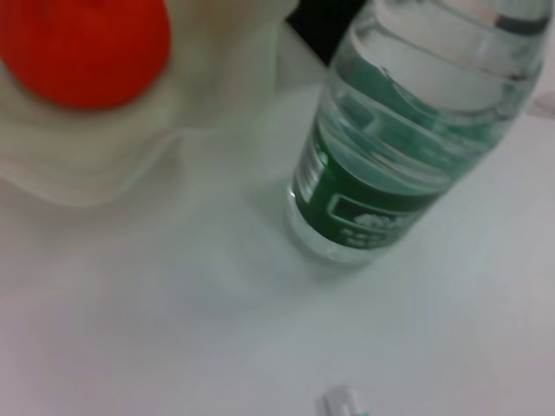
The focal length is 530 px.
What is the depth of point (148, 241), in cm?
24.7
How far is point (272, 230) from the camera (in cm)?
25.7
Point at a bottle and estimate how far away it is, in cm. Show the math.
Position in the image: (390, 155)
Endpoints: (323, 91), (493, 147)
Size in the image = √((493 − 323)² + (147 − 91)²) = 179 px
Physical size ≈ 5.6 cm
Distance = focal length × physical size ÷ size in the image = 530 × 5.6 ÷ 179 = 16.6 cm
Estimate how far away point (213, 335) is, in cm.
23.3
